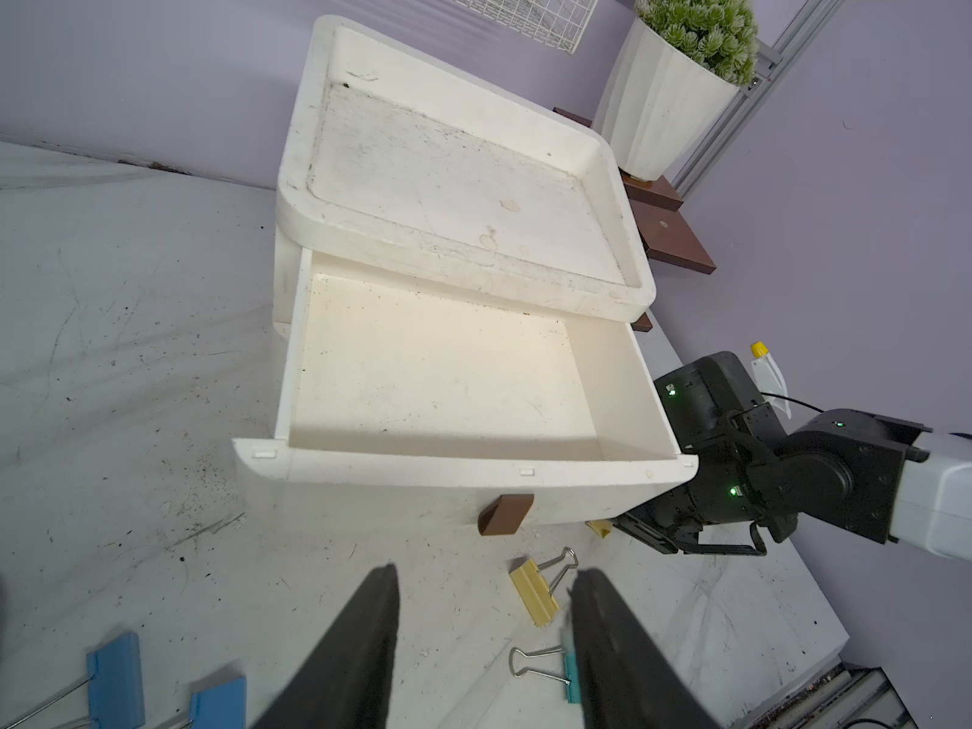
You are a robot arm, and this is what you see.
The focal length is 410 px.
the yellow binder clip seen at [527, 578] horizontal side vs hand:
right
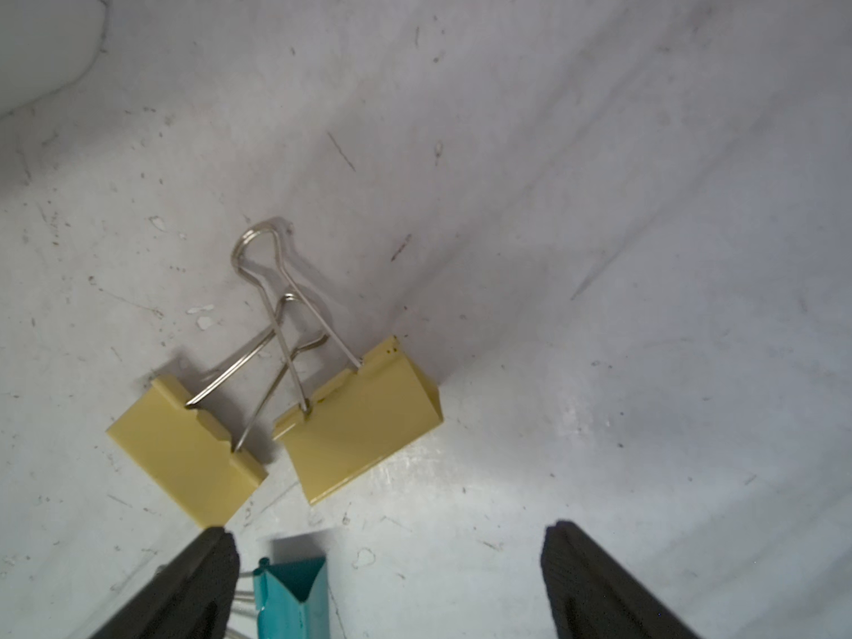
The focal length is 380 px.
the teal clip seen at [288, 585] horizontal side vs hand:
left
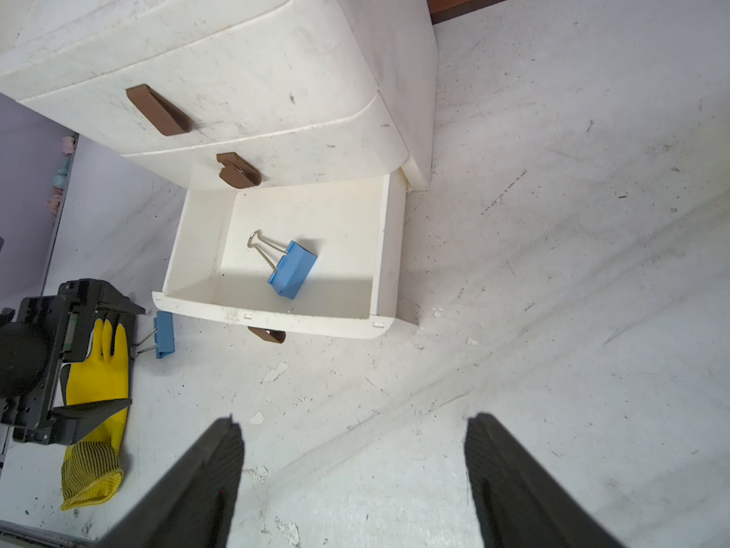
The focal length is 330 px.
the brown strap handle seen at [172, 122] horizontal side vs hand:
left
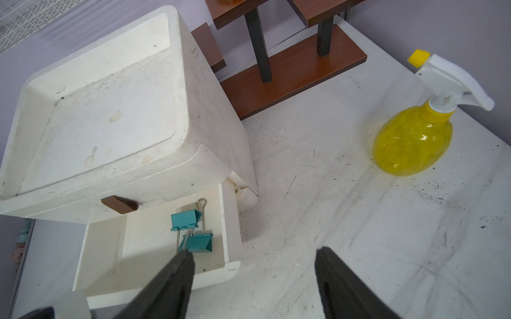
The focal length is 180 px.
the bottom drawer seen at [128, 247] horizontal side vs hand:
left
